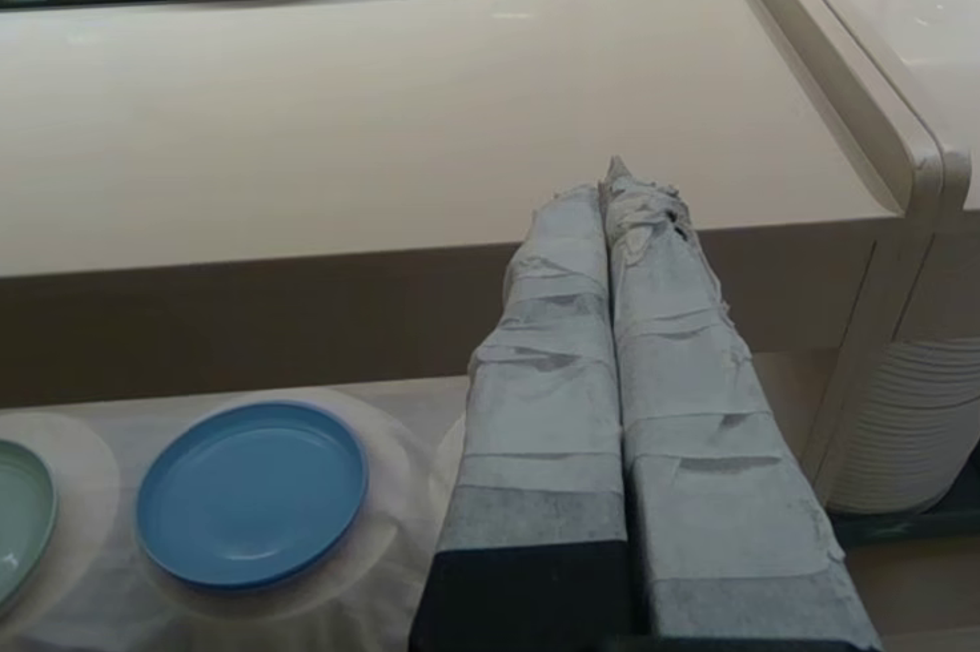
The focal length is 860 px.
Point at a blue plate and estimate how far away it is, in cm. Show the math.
Position in the image: (254, 485)
Opposite edges: (138, 534), (366, 458)
Apparent size = sqrt((366 - 138)**2 + (534 - 458)**2) = 240 px
True size ~ 19.2 cm
Distance = focal length * true size / apparent size = 860 * 19.2 / 240 = 68.8 cm
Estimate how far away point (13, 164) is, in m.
0.43
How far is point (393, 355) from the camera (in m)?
0.42
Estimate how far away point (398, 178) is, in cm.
41.7
